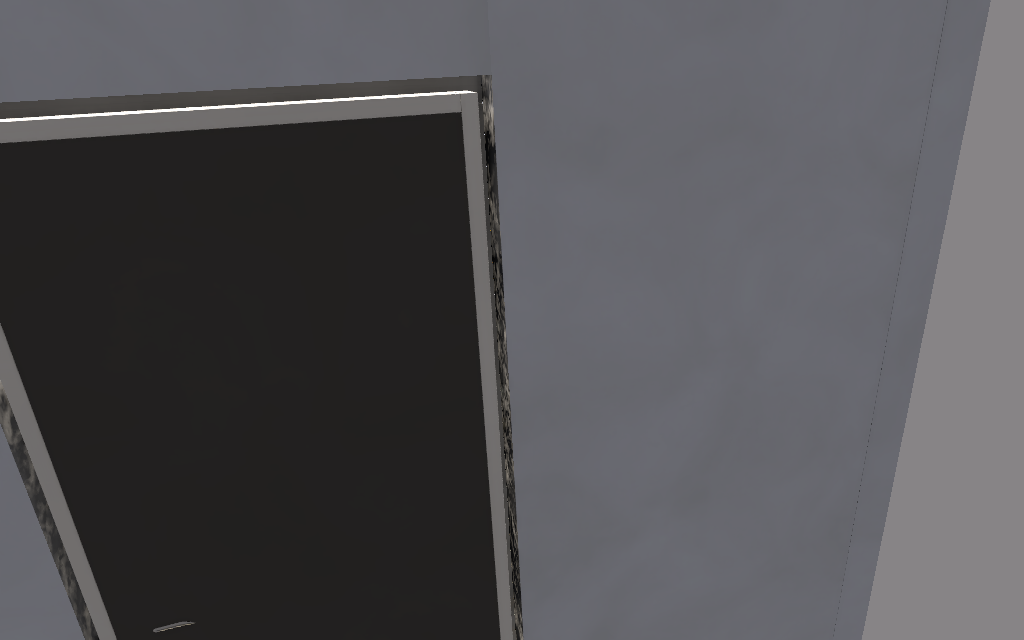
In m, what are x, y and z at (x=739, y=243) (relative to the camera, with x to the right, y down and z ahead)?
(0.467, -0.157, 1.334)

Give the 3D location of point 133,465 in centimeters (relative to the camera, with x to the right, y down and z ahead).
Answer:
(-69.9, 26.9, 120.1)

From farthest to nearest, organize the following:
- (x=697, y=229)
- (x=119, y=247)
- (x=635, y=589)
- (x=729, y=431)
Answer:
(x=635, y=589), (x=729, y=431), (x=697, y=229), (x=119, y=247)

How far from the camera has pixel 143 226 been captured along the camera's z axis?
1.06 metres

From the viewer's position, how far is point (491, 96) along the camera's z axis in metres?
1.13

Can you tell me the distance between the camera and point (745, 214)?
51.71 inches

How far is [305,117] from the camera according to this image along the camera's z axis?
3.476ft

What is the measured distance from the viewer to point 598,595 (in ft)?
5.22

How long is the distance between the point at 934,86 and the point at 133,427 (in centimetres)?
167.7

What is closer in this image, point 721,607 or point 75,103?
point 75,103

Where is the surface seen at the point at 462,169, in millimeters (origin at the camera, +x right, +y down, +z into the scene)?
(-87, -266, 1148)

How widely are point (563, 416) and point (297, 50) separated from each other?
2.797ft

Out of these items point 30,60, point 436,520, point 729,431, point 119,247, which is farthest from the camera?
point 729,431

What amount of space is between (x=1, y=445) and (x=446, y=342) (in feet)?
2.61

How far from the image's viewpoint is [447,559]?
1.44 m

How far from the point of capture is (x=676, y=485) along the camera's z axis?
1524mm

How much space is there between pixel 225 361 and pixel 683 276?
0.90 m

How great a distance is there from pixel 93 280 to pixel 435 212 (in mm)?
576

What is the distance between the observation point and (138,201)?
1.05 m

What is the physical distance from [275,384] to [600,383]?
649 millimetres

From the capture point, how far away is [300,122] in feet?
3.48

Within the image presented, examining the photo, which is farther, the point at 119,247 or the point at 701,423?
the point at 701,423

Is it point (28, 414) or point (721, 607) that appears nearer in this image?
point (28, 414)
